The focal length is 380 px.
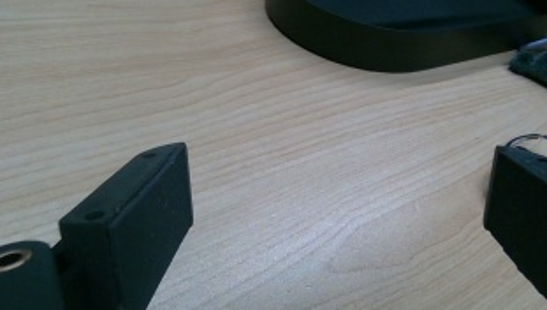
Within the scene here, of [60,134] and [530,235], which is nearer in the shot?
[530,235]

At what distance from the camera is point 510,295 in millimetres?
146

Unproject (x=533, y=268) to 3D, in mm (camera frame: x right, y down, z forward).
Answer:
(56, 24, 78)

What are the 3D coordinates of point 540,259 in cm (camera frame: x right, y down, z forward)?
(5.6, 2.2, 7.6)

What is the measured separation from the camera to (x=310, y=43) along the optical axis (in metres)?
0.248

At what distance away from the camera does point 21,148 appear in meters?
0.170

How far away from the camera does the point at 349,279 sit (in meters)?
0.144

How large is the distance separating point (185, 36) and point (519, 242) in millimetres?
222

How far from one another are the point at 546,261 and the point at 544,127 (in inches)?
7.73

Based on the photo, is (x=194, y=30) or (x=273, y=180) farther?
(x=194, y=30)

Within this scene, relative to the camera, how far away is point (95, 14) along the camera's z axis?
25.2cm

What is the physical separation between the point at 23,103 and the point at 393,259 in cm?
18.3

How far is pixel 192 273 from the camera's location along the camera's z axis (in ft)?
0.459

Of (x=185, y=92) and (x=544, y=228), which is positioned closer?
(x=544, y=228)

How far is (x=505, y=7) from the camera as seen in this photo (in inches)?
13.96

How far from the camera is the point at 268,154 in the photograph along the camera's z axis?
0.184 m

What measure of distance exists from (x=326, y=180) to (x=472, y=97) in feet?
0.435
